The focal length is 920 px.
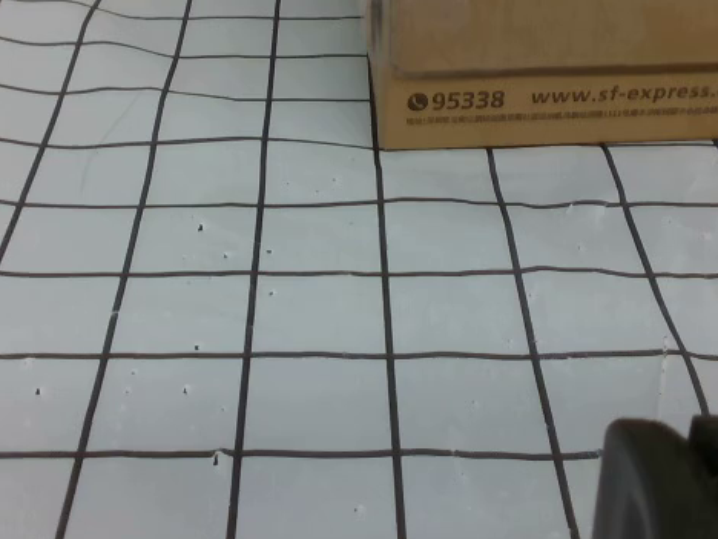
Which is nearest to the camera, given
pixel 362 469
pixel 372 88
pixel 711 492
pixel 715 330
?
pixel 711 492

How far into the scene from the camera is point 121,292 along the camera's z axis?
339 millimetres

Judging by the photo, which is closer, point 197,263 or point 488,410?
point 488,410

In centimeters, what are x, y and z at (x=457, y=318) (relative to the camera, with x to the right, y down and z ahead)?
(3.5, 1.7, 33.1)

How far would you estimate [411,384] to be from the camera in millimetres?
309

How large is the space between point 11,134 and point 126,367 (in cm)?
15.5

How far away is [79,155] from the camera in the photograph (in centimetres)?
40.0

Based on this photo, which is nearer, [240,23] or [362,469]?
[362,469]

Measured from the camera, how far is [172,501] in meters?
0.28

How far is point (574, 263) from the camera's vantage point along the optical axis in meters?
0.35

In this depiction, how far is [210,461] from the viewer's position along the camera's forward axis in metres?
0.28

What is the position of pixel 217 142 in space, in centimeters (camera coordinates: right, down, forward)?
(-6.3, -5.7, 40.9)

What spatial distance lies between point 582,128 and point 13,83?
26.5cm

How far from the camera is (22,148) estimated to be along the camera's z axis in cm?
40.2

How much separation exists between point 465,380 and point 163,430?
100 mm

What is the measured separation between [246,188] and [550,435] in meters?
0.16

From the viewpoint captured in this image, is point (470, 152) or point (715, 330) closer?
point (715, 330)

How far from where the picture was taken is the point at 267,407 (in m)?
0.30

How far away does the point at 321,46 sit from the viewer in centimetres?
47.4

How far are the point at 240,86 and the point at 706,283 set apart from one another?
0.748 feet

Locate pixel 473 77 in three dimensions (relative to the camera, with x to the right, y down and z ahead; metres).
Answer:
(0.046, -0.078, 0.377)

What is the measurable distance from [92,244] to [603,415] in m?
0.20

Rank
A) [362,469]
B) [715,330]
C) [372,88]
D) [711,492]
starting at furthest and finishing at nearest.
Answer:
[372,88] → [715,330] → [362,469] → [711,492]
